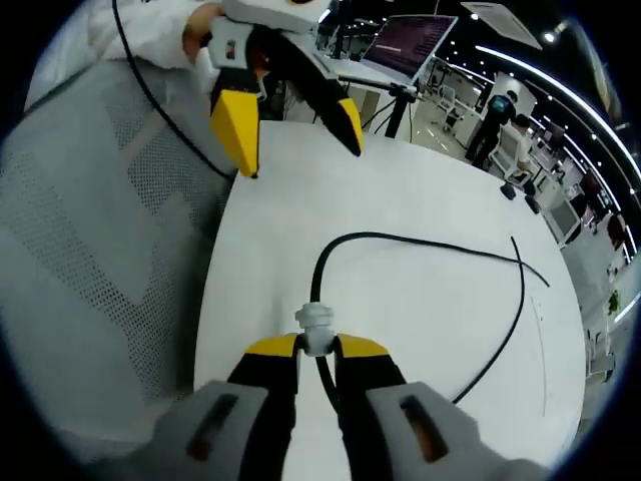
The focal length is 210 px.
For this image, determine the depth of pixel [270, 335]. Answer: Close to 0.181 meters.
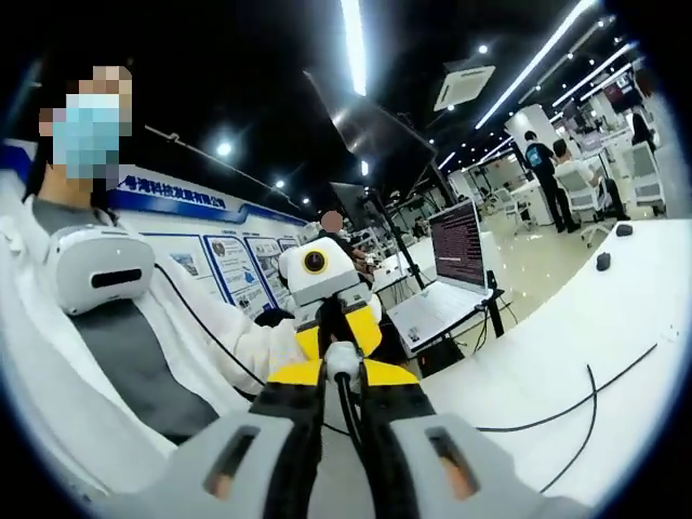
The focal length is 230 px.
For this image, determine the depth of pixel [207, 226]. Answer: Close to 2.060 meters.
